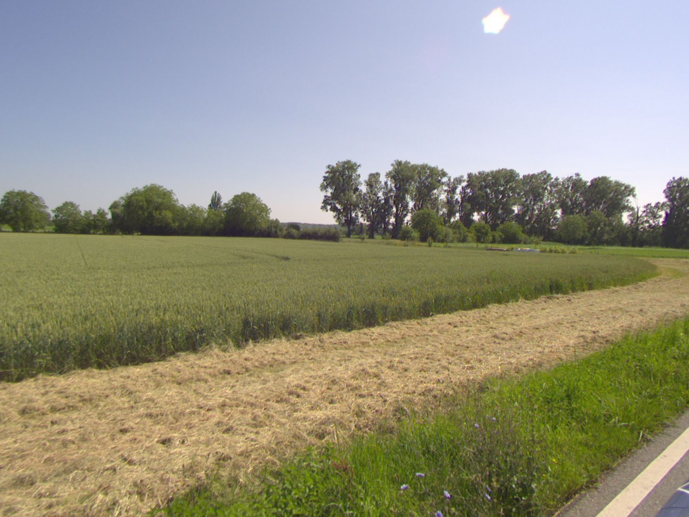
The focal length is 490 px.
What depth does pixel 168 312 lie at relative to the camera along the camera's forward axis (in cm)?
849

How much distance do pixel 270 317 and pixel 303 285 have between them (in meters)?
3.90

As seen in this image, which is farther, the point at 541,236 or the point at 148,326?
the point at 541,236

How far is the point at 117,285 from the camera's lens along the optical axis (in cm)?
1349

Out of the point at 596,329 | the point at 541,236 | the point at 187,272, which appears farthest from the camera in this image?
the point at 541,236

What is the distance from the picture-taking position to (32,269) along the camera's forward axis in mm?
17349

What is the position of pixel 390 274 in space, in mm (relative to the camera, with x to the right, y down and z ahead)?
(1646, 550, 18606)

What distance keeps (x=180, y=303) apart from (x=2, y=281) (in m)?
8.05

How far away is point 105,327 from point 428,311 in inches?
322

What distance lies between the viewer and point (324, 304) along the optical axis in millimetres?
10457

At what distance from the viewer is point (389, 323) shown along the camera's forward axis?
1144 cm

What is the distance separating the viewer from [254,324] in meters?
9.12

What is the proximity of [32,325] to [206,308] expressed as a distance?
3036mm

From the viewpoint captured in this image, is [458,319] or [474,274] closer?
[458,319]

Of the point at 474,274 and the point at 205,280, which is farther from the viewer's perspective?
the point at 474,274

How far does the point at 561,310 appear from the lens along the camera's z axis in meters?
13.9

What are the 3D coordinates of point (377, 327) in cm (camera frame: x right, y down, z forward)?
(68, 142, 1070)

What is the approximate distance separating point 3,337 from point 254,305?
160 inches

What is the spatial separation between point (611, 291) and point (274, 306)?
54.1 ft

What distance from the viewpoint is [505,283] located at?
1646 centimetres

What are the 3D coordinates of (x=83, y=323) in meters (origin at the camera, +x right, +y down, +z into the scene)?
(-4.02, 0.97, 7.30)

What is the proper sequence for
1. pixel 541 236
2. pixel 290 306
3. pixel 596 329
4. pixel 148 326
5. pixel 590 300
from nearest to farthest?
pixel 148 326 < pixel 290 306 < pixel 596 329 < pixel 590 300 < pixel 541 236

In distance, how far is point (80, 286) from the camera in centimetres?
1274
